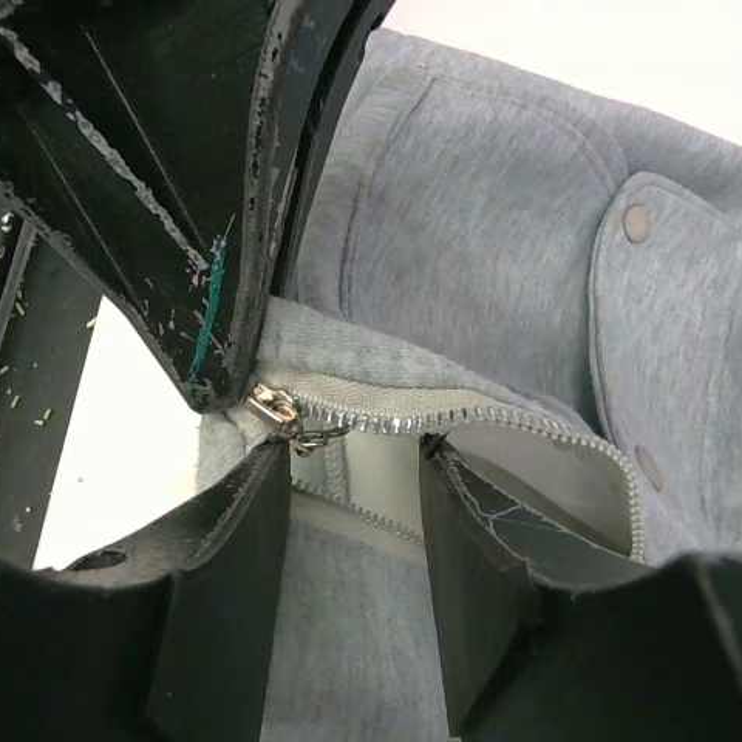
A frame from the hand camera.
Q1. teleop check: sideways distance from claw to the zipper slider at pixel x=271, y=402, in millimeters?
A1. Around 18 mm to the left.

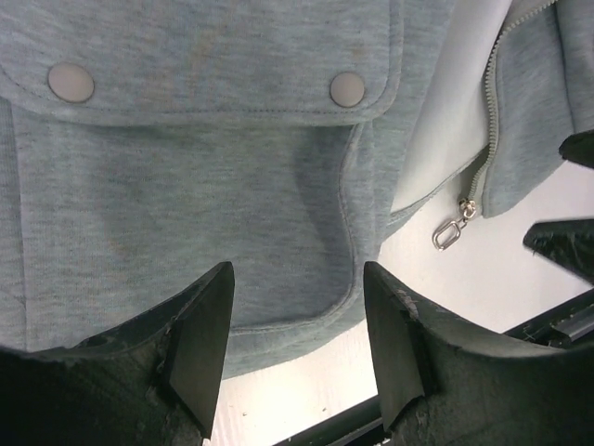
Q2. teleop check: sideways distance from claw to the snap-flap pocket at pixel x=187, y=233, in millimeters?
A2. Around 56 mm to the left.

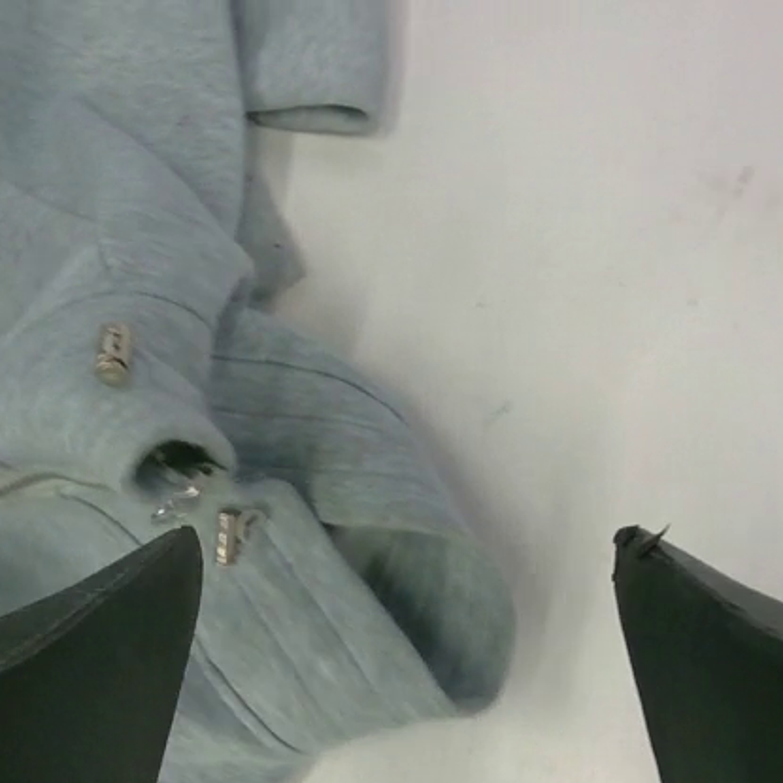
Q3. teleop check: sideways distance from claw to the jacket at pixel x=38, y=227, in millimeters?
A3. Around 157 mm to the left.

